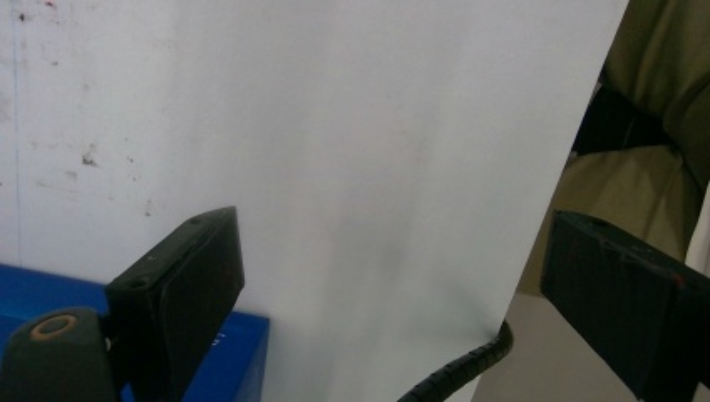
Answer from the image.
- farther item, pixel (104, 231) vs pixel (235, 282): Pixel (104, 231)
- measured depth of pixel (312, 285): 8.7 inches
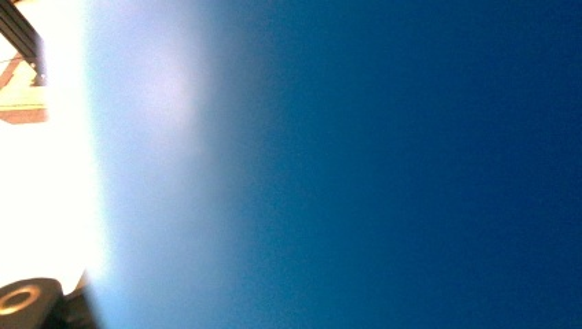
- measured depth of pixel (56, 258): 12.0 inches
